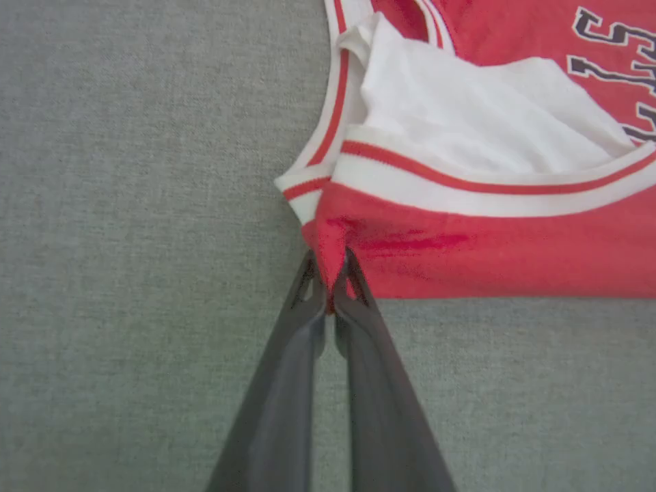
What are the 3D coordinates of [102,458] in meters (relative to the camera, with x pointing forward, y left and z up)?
(0.110, 0.077, -0.073)

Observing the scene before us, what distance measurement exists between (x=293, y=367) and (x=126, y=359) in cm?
8.3

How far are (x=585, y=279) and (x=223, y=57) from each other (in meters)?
0.188

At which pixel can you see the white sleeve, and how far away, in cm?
[475, 129], 14.5 cm

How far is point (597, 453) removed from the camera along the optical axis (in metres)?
0.145

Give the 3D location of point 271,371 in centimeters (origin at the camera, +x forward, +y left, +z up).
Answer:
(6.5, 1.1, -2.4)

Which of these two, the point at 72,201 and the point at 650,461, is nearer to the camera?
the point at 72,201

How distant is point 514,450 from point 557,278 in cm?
7.4

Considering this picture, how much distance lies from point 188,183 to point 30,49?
9.8cm

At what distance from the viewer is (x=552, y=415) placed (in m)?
0.144

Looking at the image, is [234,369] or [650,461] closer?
[234,369]

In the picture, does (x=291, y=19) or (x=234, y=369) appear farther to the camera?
(x=291, y=19)

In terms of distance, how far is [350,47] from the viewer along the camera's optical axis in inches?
5.83

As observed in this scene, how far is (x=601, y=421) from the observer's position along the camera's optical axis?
0.481 ft

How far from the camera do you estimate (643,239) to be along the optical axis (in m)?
0.149

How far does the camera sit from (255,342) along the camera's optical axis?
0.417 feet

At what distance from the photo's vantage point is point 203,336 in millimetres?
123

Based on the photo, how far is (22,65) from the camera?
132mm
